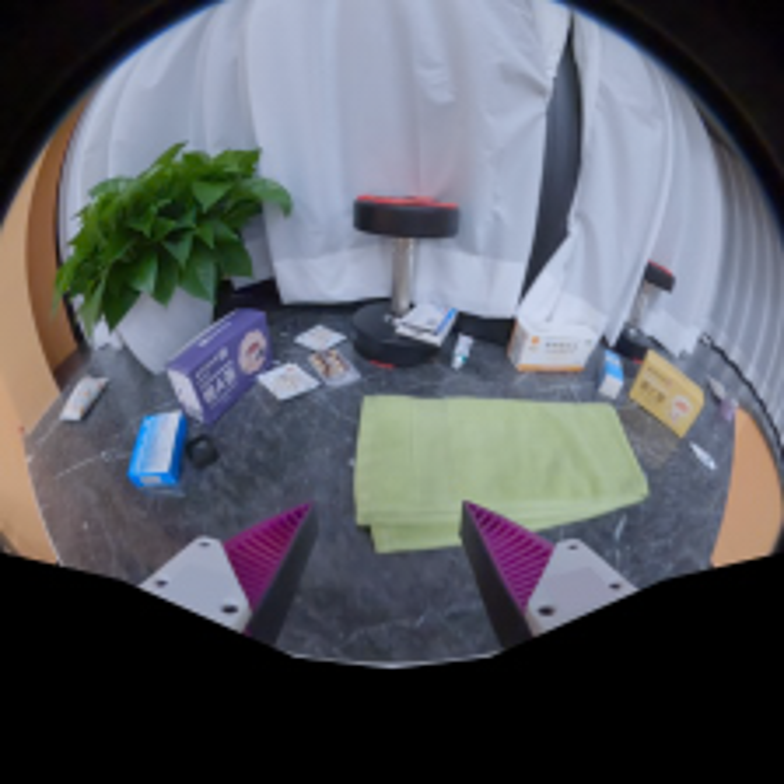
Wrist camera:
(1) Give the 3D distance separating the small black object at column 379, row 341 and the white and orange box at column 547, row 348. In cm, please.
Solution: 30
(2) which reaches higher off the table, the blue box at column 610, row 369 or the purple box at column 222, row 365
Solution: purple box
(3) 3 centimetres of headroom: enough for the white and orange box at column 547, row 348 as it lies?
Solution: No
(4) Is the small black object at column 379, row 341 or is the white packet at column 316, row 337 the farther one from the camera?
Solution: white packet
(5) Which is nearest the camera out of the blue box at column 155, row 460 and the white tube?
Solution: blue box
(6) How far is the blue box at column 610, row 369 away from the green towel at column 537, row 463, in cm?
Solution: 32
